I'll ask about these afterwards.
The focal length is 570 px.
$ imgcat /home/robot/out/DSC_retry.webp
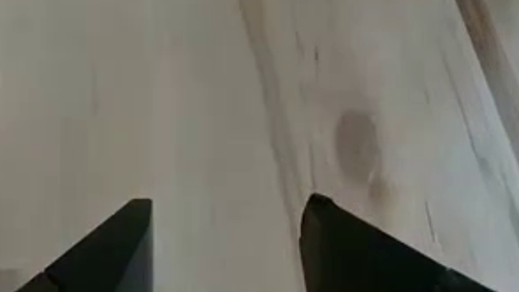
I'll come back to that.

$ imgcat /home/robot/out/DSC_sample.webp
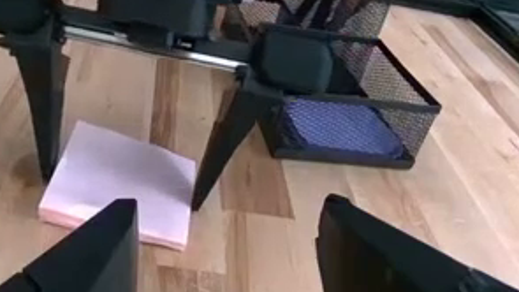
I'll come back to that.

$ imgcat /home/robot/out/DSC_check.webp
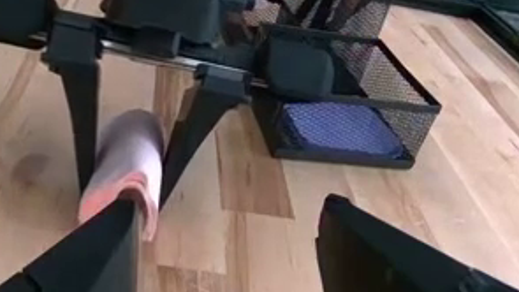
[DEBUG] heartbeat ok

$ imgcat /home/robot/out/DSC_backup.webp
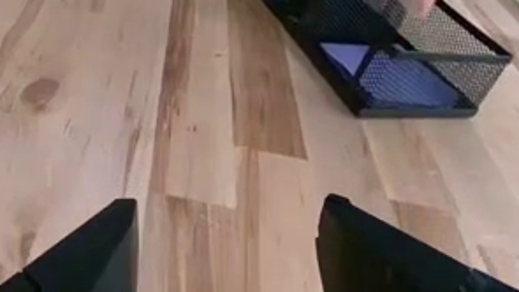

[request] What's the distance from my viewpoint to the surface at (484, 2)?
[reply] 661 mm, roughly.
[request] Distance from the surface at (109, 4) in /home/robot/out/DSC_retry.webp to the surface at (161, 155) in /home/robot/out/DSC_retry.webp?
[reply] I get 52 mm.
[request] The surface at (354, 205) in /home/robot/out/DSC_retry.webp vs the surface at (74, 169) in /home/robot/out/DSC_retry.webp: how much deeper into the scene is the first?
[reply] The surface at (354, 205) in /home/robot/out/DSC_retry.webp is farther by 33 mm.
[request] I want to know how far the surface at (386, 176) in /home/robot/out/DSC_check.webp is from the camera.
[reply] 403 mm, roughly.
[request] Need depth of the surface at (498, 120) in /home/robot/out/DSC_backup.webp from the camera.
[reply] 444 mm, roughly.
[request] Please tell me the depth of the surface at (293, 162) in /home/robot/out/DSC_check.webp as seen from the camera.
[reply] Depth: 386 mm.
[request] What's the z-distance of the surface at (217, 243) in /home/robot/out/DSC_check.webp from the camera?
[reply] The camera is 303 mm from the surface at (217, 243) in /home/robot/out/DSC_check.webp.
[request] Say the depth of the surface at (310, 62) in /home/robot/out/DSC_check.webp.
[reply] It's roughly 290 mm from the lens.
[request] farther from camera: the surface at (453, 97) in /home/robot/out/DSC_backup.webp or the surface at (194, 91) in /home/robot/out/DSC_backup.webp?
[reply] The surface at (453, 97) in /home/robot/out/DSC_backup.webp is farther.
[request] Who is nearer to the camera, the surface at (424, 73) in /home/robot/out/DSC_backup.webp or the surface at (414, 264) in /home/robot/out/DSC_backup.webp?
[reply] The surface at (414, 264) in /home/robot/out/DSC_backup.webp is closest.
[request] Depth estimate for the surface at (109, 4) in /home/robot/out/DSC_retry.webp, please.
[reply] I'd estimate 167 mm.
